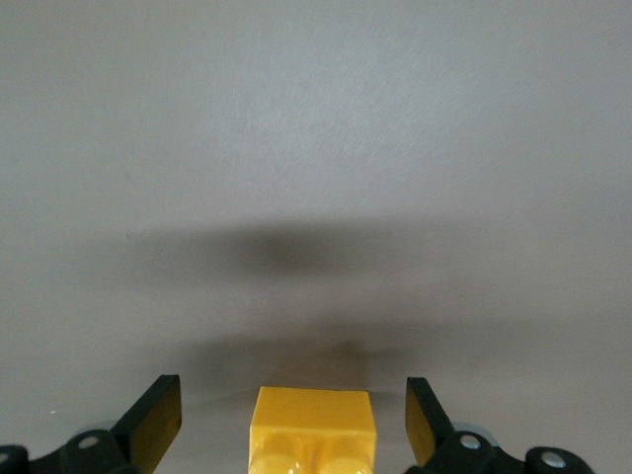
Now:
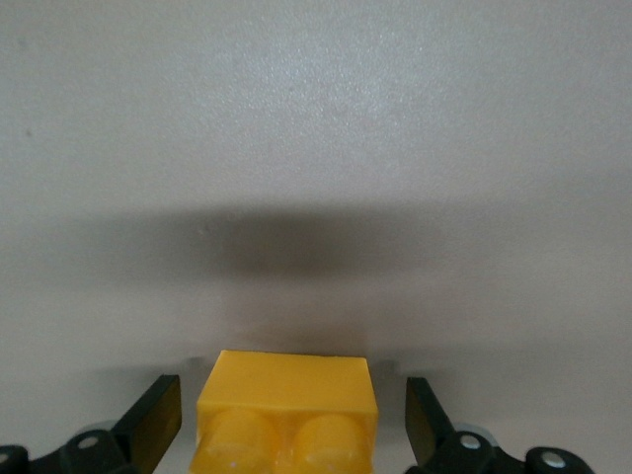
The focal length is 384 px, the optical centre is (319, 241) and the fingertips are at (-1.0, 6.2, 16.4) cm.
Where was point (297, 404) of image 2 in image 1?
[317, 427]
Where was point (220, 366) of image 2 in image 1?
[262, 398]
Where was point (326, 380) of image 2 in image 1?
[338, 409]
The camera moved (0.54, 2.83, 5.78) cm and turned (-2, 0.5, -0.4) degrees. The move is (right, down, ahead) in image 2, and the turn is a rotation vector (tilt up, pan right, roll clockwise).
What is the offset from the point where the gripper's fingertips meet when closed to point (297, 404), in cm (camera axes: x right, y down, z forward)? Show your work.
Match in image 1: (317, 427)
Lens distortion: small, but the point shifts too little to triangulate reliably
Depth ≈ 13.1 cm
Right of the camera = (x − centre x) × depth / focal length = (297 − 319) × 13.1 / 384 = -0.8 cm
Down from the camera = (y − centre y) × depth / focal length = (404 − 241) × 13.1 / 384 = 5.6 cm
Offset = (right, down, depth) − fingertips = (-0.8, 5.6, 13.1) − (-1.0, 6.2, 16.4) = (0.2, -0.6, -3.3) cm
Would closing now pinch that exact spot? maybe
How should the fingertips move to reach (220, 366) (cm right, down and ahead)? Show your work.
Match in image 1: (262, 398)
Lens distortion: small
Without the rotation = (262, 398) rotated by (2, -0.5, 0.4) degrees = (258, 382)
Disparity in x = 258 − 220 = 38 px
Pixels from centre = 258 − 319 = -61 px
Depth = (focal length × move right − pixels from centre × move ahead) / disparity = (384 × 0.54 − (-61) × 5.78) / 38 = (207.36 − (-352.58)) / 38 = 559.94 / 38 = 14.7 cm
Right of the camera = (x − centre x) × depth / focal length = (220 − 319) × 14.7 / 384 = -3.8 cm
Down from the camera = (y − centre y) × depth / focal length = (366 − 241) × 14.7 / 384 = 4.8 cm
Offset = (right, down, depth) − fingertips = (-3.8, 4.8, 14.7) − (-1.0, 6.2, 16.4) = (-2.8, -1.4, -1.7) cm
Would closing now pinch that exact spot? maybe
